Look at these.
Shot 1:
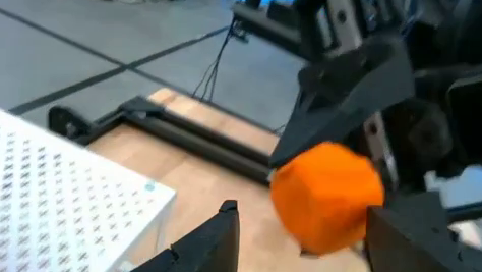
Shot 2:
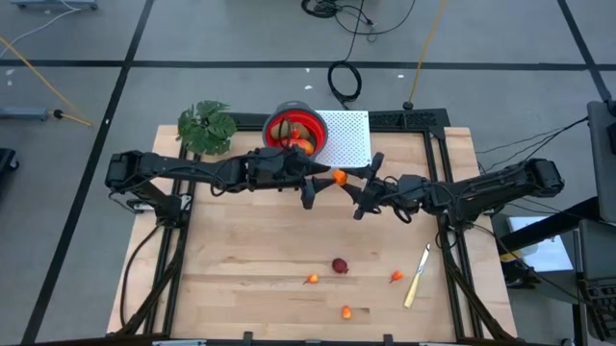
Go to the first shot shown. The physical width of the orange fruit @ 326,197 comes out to 3.8 centimetres.
